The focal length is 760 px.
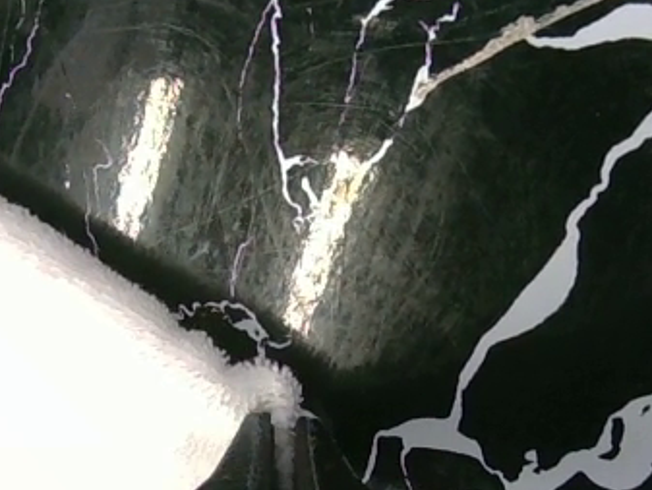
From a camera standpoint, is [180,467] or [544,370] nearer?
[544,370]

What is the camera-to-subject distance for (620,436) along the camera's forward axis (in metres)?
0.12

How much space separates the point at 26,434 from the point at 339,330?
0.09 meters

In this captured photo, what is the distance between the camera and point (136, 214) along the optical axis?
0.16 m

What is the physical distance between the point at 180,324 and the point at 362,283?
44 mm

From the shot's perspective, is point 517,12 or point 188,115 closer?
point 517,12

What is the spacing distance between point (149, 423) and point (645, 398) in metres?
0.10

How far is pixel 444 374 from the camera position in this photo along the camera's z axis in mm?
136

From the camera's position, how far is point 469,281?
0.433 feet

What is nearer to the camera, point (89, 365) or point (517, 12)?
point (517, 12)

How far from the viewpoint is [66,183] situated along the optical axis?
17.0 centimetres

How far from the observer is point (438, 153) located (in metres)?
0.13

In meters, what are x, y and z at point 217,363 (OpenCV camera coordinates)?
(-0.023, 0.025, 0.155)

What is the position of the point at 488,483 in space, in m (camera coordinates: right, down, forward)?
(0.030, 0.043, 0.135)

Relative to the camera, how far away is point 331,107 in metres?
0.14

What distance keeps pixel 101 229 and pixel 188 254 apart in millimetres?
24

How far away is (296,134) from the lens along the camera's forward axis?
0.469 ft

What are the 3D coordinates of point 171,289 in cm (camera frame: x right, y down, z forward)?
(-3.3, 1.0, 16.1)

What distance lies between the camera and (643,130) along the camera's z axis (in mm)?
117

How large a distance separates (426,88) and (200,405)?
0.249ft

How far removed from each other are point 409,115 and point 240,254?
0.04m
